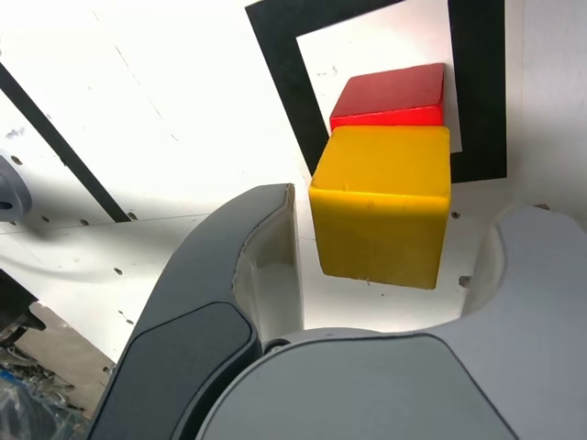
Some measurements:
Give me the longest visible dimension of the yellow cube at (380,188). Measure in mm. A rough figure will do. Roughly 54 mm.
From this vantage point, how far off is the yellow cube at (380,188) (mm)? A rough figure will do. Roughly 102 mm.
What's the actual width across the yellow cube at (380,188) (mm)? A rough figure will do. Roughly 38 mm.
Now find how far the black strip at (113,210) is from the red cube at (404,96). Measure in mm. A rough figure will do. Roughly 251 mm.
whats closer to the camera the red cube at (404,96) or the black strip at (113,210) The red cube.
